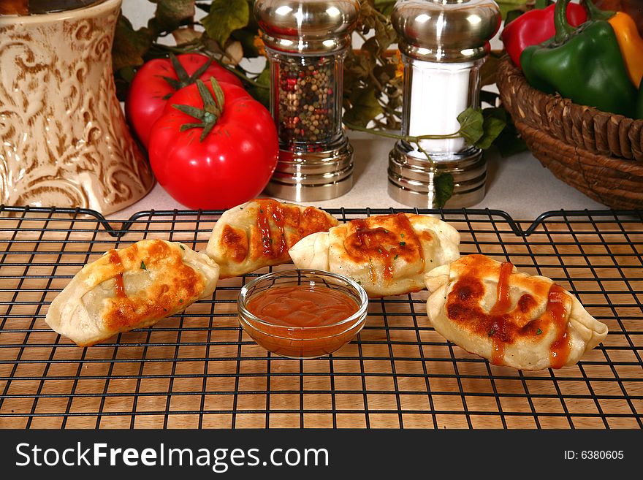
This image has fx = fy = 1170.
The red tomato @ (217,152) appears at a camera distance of 31.7 inches.
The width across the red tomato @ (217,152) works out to 3.5 inches.
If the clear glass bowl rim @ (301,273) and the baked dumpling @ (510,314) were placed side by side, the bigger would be the baked dumpling.
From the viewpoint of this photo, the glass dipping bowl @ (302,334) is 24.2 inches away.
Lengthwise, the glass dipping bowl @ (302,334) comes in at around 2.6 inches.
